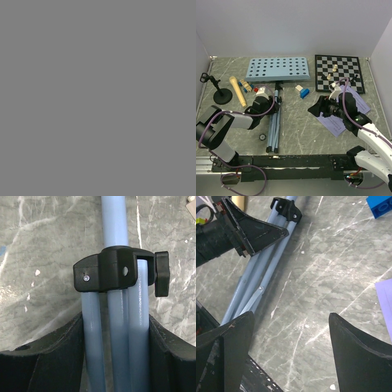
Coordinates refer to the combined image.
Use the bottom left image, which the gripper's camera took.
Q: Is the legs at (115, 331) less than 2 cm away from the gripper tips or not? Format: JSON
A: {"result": false}
